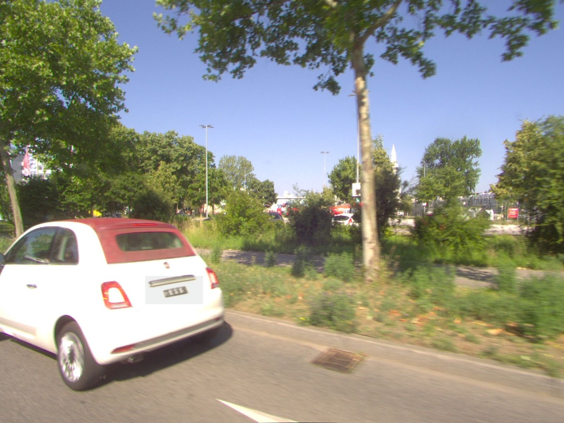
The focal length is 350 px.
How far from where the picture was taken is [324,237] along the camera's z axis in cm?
1472

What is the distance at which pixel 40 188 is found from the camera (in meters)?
29.2

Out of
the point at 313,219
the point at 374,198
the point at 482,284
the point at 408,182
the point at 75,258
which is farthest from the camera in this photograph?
the point at 313,219

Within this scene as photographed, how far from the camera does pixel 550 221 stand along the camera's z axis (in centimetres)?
929

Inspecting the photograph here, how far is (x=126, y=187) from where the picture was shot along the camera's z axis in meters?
63.5

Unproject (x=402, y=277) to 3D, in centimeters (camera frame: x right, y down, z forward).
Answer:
(239, 127, 677)

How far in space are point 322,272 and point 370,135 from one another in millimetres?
4343

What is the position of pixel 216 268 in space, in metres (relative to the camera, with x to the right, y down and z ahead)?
(-0.68, 0.58, 3.65)

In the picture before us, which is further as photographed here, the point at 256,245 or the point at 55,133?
the point at 256,245

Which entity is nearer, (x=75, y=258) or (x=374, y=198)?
(x=75, y=258)

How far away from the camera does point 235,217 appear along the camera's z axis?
1790 cm

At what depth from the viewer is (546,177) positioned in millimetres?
9859

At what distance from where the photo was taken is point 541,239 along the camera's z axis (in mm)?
10855

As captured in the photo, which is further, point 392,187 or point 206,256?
point 392,187

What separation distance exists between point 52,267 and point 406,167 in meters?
12.2

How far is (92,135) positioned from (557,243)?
17573mm

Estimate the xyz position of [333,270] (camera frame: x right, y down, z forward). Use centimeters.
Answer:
(119, 129, 783)

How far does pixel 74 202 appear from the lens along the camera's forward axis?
30.4 metres

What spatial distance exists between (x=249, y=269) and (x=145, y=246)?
622 cm

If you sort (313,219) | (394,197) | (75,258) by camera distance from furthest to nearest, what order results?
(313,219), (394,197), (75,258)

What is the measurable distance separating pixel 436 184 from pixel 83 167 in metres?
48.9

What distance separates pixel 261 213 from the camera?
19.0 m

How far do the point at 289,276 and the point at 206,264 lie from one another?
5.11m
